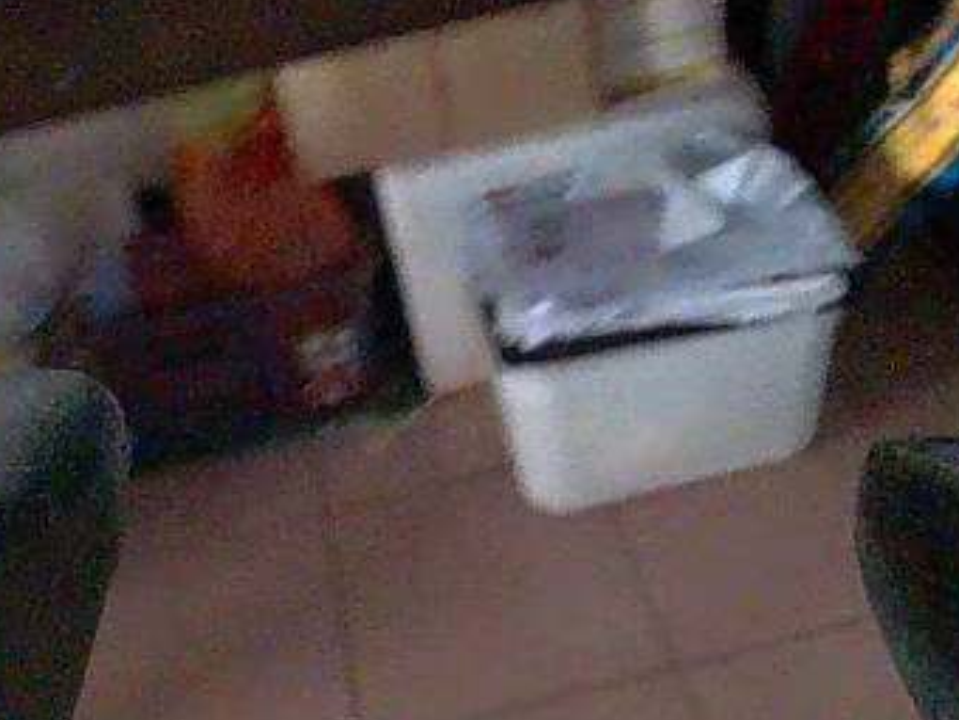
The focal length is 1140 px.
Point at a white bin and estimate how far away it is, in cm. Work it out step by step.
Pixel: (610, 424)
Edges: (509, 439), (821, 389)
Apparent span = sqrt((821 - 509)^2 + (439 - 389)^2) = 316 px
Real span ≈ 29.3 cm
Depth = focal length * real span / apparent span = 1140 * 29.3 / 316 = 105.7 cm
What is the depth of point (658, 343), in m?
0.982
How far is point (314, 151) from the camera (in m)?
1.095
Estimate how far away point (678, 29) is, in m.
1.124
